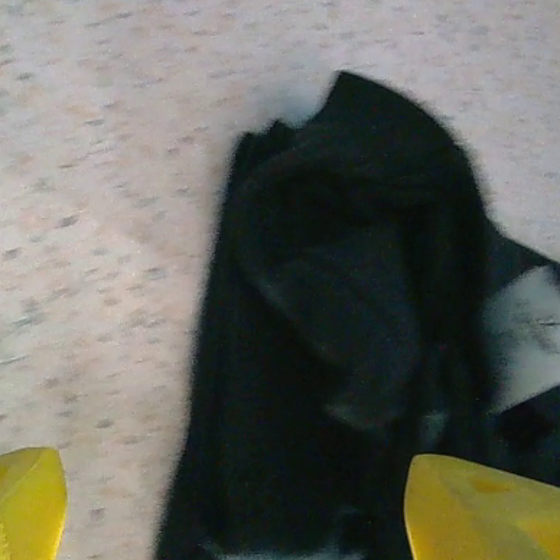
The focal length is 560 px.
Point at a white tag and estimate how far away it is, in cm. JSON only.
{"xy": [541, 335], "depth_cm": 15.2}
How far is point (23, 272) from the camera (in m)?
0.161
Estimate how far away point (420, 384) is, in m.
0.144
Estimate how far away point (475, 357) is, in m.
0.151
